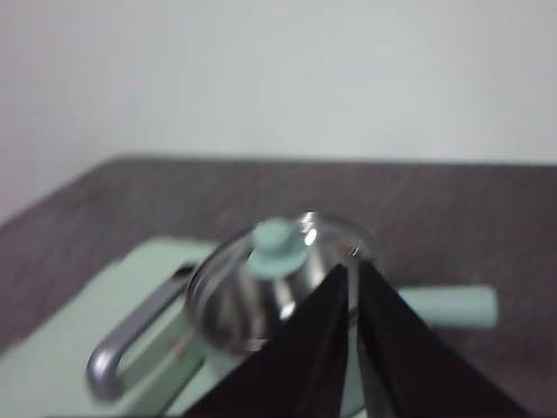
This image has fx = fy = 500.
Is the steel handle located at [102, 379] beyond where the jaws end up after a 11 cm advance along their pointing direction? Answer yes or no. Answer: Yes
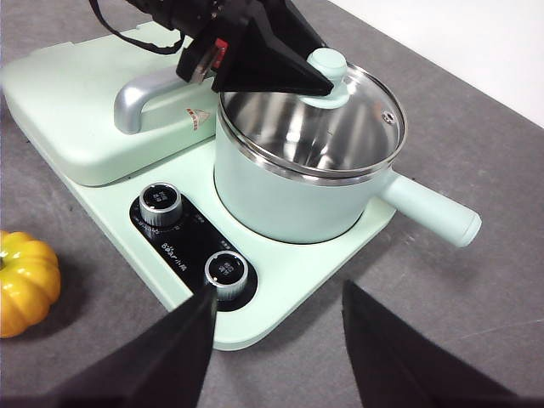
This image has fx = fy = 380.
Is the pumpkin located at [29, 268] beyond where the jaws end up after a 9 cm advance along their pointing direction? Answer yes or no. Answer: Yes
